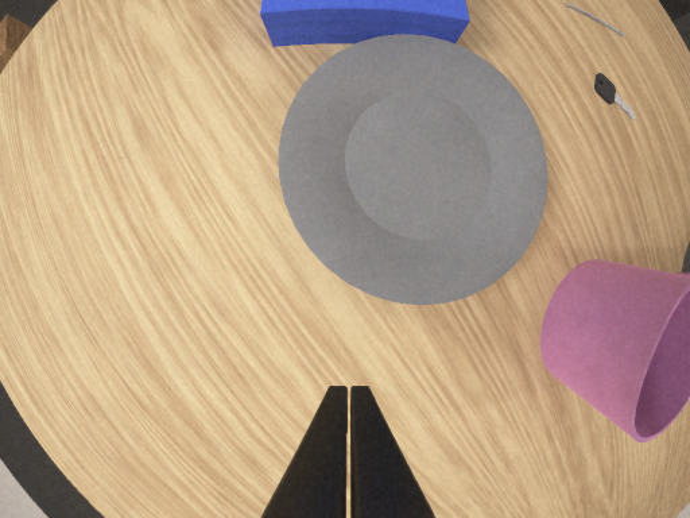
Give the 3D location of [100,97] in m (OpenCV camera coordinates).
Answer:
(-0.169, -0.112, 0.145)

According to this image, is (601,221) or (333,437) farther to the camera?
(601,221)

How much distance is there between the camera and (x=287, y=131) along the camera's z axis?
13.7 cm

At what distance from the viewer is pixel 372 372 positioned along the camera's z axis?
16.5 cm

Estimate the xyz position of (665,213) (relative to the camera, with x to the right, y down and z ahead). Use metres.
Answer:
(0.267, -0.038, 0.155)

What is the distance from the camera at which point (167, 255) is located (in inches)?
6.21

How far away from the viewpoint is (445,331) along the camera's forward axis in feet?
0.54

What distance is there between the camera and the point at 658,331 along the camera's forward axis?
0.257 feet

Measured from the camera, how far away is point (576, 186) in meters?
0.15

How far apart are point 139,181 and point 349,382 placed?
17.2 centimetres

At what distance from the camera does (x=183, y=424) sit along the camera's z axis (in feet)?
0.56

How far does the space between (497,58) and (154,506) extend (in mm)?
450

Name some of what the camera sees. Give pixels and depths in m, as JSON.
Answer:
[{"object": "key", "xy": [611, 95], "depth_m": 0.142}, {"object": "plate", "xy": [413, 169], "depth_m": 0.149}, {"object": "mug", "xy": [620, 340], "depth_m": 0.098}]

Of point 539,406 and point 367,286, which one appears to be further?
point 539,406

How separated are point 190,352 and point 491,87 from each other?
0.23 metres

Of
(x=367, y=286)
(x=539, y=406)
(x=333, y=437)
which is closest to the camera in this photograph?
(x=333, y=437)

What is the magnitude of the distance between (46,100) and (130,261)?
0.571 feet

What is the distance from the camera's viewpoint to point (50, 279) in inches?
6.26
